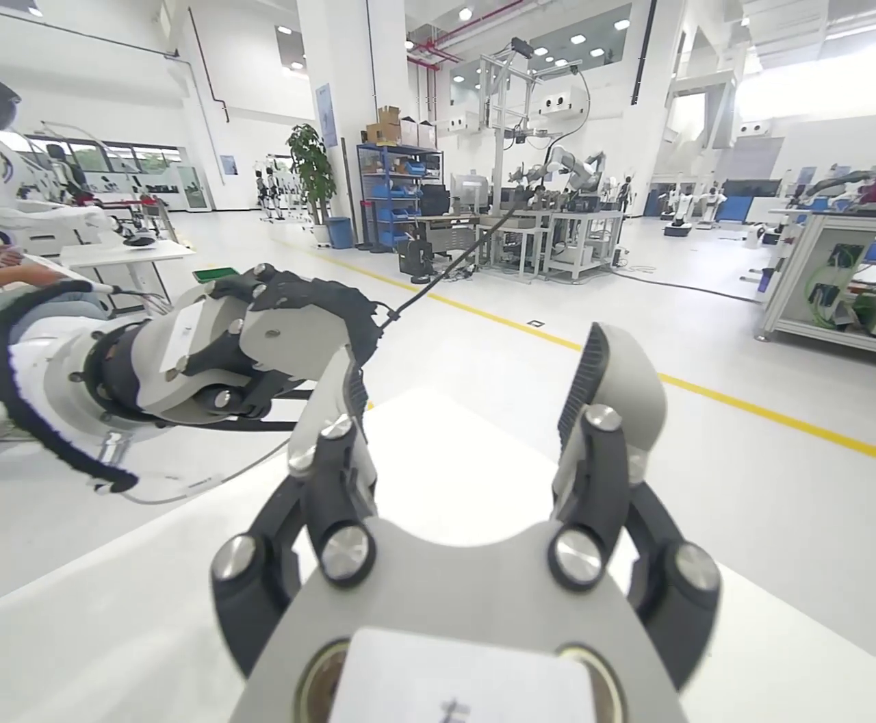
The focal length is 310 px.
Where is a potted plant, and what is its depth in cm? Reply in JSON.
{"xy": [311, 164], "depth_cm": 457.4}
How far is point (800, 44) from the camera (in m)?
4.175
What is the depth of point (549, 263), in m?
3.963
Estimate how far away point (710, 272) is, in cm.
411.7
